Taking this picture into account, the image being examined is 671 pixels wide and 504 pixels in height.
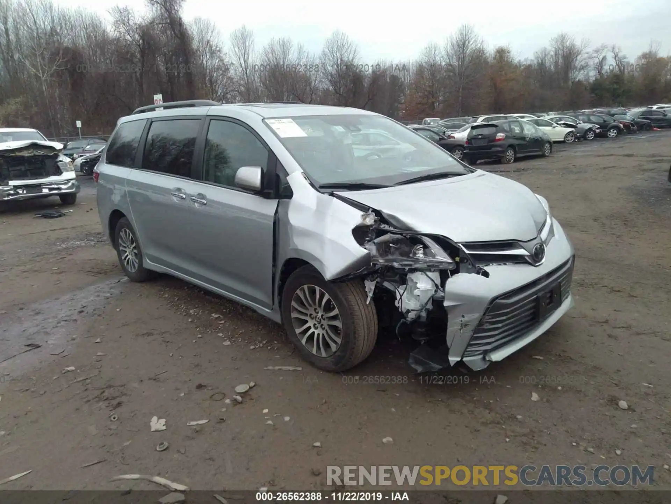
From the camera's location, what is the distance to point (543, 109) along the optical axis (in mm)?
62531

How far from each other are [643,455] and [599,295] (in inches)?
95.7

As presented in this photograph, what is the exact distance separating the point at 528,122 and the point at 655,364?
17917mm

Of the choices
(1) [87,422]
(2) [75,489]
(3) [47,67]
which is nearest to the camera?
(2) [75,489]

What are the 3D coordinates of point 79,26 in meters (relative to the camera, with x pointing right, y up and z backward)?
(-22.12, 19.41, -42.44)

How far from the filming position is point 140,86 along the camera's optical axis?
3459 centimetres

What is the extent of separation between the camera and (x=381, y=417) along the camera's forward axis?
10.1ft

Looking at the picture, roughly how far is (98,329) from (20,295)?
1822 mm

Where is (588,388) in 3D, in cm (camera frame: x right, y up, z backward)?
(167, -90, -324)

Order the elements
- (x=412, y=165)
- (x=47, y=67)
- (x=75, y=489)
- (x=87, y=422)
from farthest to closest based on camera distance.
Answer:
(x=47, y=67) → (x=412, y=165) → (x=87, y=422) → (x=75, y=489)

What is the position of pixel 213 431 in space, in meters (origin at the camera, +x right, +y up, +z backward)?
(-0.75, -1.10, -3.03)

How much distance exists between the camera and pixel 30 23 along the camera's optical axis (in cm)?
4256

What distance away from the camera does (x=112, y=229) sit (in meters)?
6.03

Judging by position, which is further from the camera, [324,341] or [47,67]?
[47,67]

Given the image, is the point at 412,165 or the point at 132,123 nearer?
the point at 412,165

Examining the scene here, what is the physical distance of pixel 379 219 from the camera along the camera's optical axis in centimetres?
324

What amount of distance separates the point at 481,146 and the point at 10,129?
48.8ft

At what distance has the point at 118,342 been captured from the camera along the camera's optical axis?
436 centimetres

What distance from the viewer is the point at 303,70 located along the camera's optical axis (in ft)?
140

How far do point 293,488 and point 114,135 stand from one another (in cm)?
501

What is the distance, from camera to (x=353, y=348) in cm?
330

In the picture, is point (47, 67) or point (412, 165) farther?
point (47, 67)

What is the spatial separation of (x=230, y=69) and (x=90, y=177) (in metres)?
24.6
